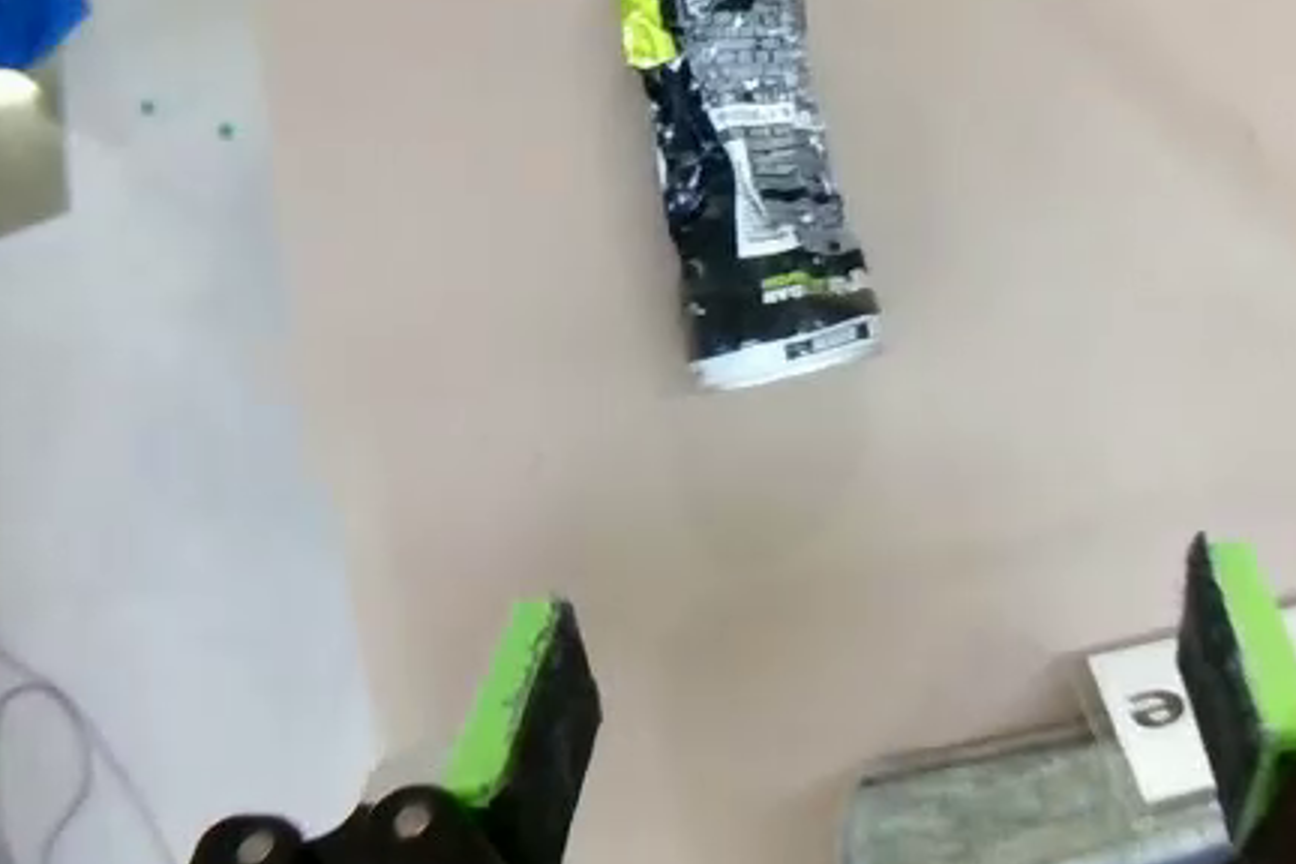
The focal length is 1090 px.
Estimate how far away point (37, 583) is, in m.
1.29
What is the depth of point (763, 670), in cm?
32.7
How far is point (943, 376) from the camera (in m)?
0.33
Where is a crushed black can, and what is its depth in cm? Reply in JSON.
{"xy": [778, 292], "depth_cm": 27.9}
